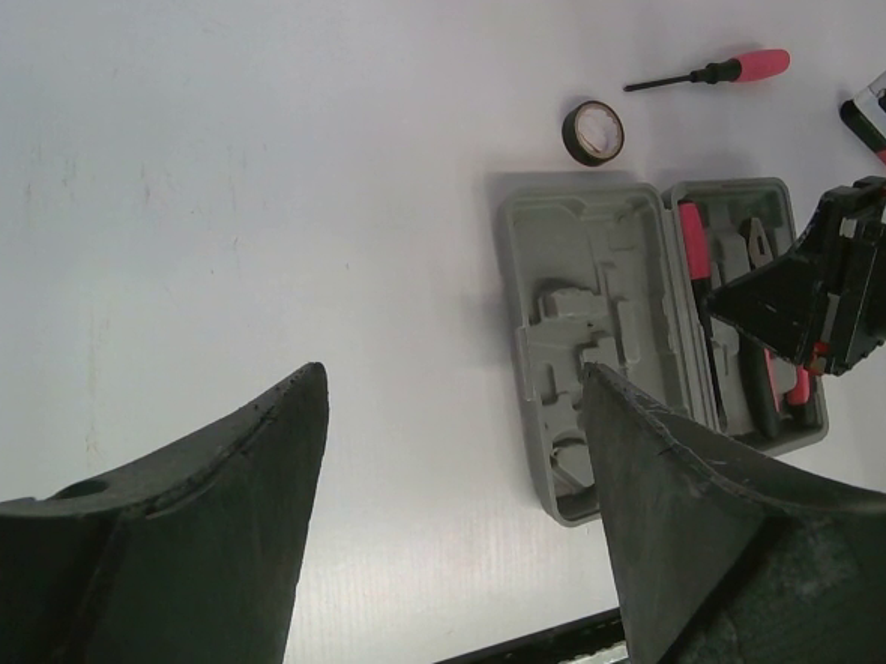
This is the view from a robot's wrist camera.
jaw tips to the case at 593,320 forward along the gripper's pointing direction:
15 centimetres.
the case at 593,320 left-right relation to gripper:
Right.
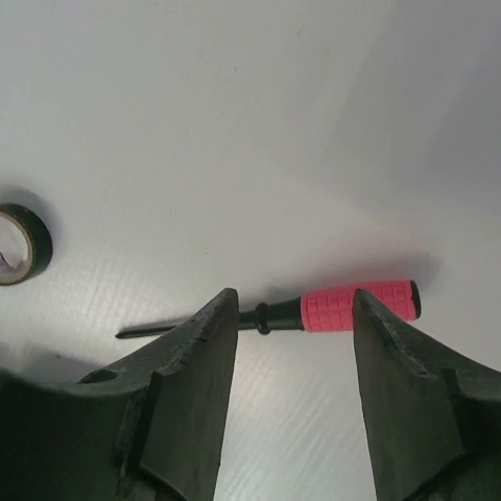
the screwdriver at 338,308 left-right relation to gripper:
Right.
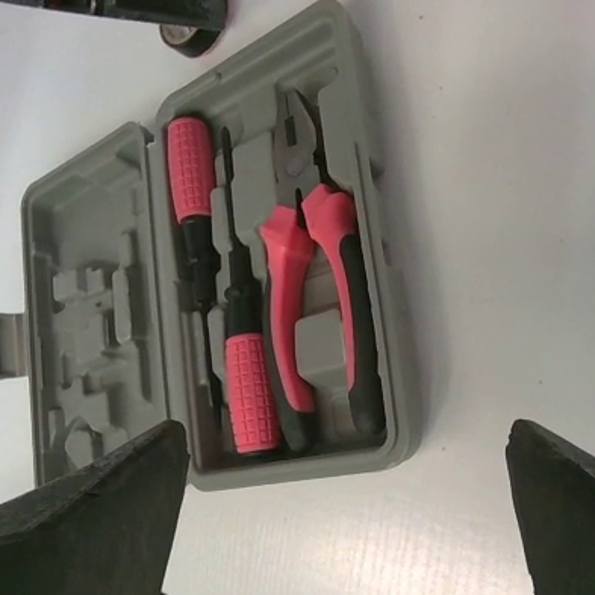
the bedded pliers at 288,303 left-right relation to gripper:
Left.
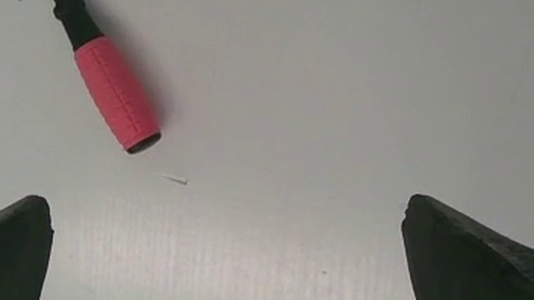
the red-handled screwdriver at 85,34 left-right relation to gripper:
Left.
